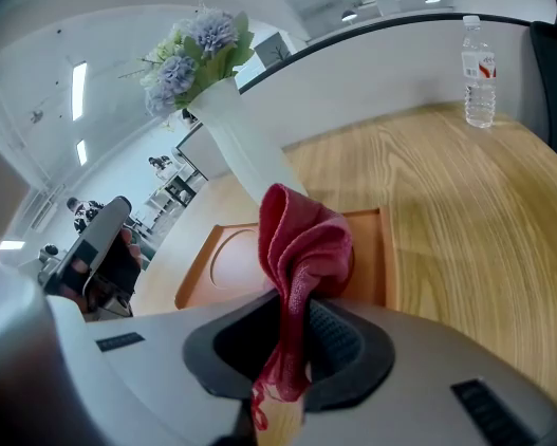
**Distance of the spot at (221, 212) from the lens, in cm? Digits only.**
48

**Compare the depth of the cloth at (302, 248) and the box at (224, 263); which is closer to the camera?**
cloth

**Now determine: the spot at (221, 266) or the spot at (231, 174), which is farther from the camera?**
spot at (231, 174)

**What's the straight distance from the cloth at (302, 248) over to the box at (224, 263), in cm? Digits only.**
14

